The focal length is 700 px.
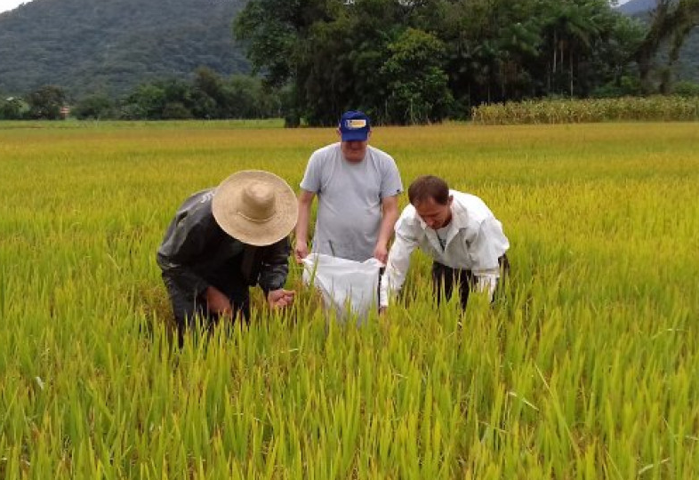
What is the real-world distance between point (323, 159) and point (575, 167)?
6561 mm

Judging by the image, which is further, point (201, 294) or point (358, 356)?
point (201, 294)

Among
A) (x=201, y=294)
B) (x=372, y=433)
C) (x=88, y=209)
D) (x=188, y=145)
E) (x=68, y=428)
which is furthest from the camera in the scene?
(x=188, y=145)

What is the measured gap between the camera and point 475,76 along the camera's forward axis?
36949 millimetres

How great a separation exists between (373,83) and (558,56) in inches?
501

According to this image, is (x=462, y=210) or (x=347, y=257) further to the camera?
(x=347, y=257)

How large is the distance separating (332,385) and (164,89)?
208 ft

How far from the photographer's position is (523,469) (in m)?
1.37

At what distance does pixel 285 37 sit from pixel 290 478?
131 feet

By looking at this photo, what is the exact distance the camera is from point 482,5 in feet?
120

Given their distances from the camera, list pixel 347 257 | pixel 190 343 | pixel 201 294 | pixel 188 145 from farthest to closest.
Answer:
1. pixel 188 145
2. pixel 347 257
3. pixel 201 294
4. pixel 190 343

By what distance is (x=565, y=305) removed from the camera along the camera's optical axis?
2708 mm

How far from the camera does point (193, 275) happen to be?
2624mm

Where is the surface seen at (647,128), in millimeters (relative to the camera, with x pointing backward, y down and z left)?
(-21984, -3523, -9418)

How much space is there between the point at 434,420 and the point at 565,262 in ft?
7.32

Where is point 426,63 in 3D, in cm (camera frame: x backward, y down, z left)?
(-3514, -890, -388)

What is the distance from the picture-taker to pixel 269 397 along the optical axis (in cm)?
173

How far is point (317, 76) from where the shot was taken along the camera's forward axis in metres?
38.1

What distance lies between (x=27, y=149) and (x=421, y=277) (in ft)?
48.2

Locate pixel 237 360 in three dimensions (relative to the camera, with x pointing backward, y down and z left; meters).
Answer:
(-2.08, 0.36, 0.33)

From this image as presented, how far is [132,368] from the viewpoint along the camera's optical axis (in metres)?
1.98

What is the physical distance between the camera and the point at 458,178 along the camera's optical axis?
27.4 ft

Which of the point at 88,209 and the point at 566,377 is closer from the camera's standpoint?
the point at 566,377
